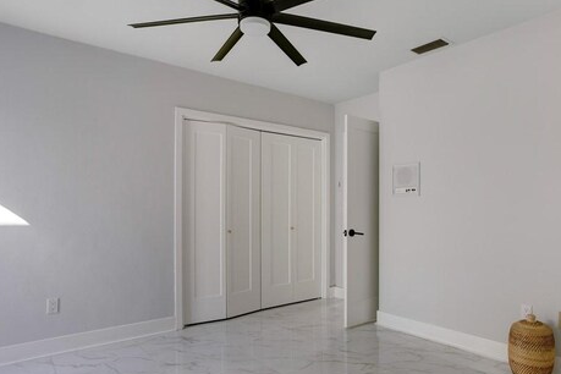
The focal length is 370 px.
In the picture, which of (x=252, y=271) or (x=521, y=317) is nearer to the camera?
(x=521, y=317)

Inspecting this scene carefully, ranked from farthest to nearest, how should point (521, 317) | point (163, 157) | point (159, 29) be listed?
point (163, 157), point (159, 29), point (521, 317)

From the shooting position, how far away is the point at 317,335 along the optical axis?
10.8ft

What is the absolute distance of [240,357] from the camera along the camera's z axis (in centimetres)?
284

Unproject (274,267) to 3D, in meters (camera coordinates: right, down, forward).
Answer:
(-0.06, 0.94, 4.32)

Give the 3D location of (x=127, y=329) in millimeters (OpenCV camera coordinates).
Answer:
(-1311, 1245, 3322)

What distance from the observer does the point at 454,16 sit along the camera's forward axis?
2.60 metres

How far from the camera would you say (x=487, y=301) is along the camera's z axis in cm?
271

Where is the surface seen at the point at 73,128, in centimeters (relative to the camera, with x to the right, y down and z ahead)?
(-164, -45, 323)

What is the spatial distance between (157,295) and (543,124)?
11.3 feet

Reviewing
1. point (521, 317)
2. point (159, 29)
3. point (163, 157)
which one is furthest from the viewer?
point (163, 157)

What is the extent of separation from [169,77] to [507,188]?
3.10m

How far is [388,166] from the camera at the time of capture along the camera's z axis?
11.8 ft

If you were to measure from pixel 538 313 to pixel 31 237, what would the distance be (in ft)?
12.4

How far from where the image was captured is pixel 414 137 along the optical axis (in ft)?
11.0

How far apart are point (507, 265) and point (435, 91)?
5.17 ft

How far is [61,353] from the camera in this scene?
3027 mm

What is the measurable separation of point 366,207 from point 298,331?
4.50 feet

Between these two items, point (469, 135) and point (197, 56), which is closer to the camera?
point (469, 135)

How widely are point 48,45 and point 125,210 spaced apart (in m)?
1.39

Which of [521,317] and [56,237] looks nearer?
[521,317]

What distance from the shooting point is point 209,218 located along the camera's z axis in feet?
12.6

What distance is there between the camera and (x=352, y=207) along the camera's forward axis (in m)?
3.58
